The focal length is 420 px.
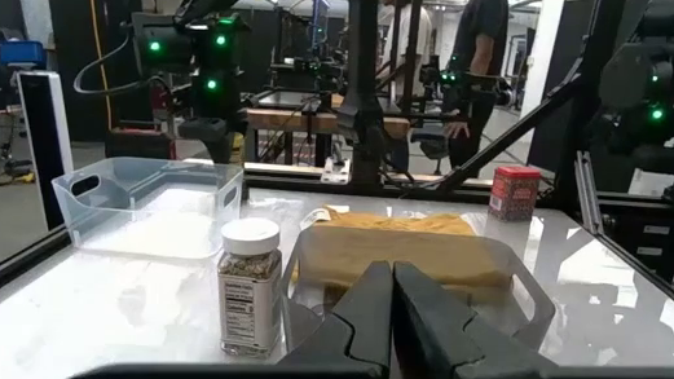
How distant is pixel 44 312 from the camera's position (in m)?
0.39

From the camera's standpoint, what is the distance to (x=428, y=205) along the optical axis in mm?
739

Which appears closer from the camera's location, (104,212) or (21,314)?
(21,314)

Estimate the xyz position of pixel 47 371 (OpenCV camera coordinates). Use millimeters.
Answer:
(-221, 140, 321)

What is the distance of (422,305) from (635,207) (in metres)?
0.83

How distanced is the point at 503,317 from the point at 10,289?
49.1 cm

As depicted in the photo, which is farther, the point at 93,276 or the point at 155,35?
the point at 155,35

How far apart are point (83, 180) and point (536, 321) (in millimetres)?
559

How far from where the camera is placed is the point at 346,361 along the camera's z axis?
0.185ft

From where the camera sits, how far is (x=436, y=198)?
0.76m

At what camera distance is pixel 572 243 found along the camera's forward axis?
0.60m

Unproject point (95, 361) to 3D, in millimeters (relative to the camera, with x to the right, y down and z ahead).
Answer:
(-193, 138, 334)

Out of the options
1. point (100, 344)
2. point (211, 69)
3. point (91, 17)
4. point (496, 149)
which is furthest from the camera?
point (91, 17)

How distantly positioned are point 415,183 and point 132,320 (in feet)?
1.76

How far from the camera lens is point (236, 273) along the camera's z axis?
0.32 metres

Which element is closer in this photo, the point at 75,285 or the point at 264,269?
the point at 264,269

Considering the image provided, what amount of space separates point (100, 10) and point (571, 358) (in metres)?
4.06

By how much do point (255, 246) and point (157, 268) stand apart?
8.84 inches

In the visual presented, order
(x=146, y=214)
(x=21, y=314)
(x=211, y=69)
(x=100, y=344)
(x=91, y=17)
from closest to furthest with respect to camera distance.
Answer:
(x=100, y=344)
(x=21, y=314)
(x=146, y=214)
(x=211, y=69)
(x=91, y=17)

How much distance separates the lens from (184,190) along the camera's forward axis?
2.431ft

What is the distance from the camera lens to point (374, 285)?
8.7 cm

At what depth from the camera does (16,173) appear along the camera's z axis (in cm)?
358.1

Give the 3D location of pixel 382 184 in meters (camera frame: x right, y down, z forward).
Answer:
(0.084, -0.009, 0.773)
